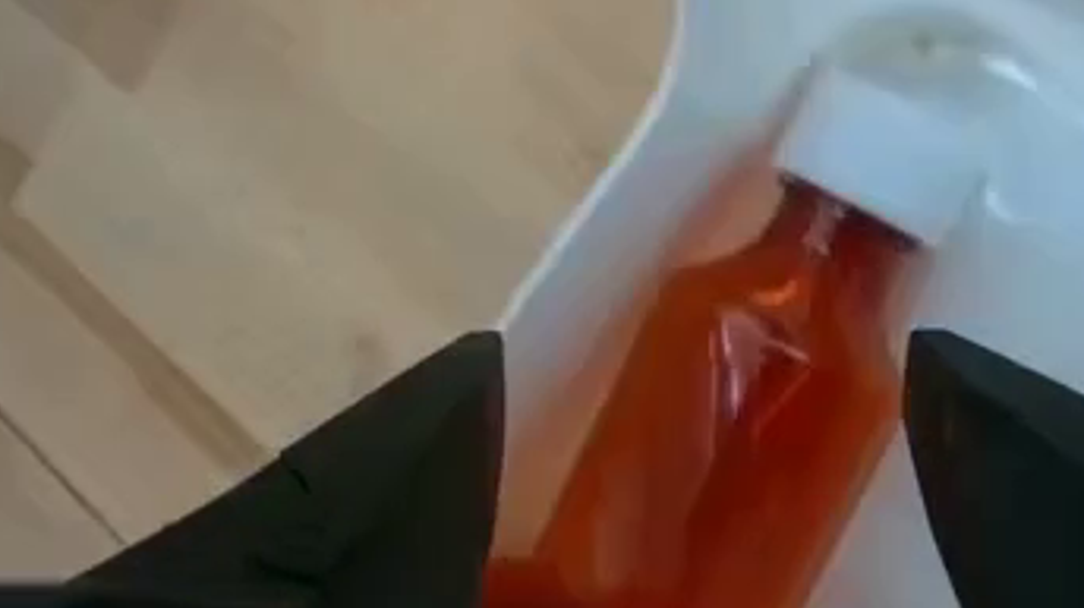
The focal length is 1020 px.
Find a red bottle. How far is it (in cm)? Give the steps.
Pixel: (720, 433)
Opposite edges: (633, 341), (871, 470)
Apparent span = sqrt((871 - 633)^2 + (470 - 341)^2) = 271 px
Actual span: about 4.3 cm
Depth = focal length * actual span / apparent span = 1020 * 4.3 / 271 = 16.2 cm
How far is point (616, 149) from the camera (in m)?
0.20
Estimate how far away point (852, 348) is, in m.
0.16
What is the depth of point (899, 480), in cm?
17.3
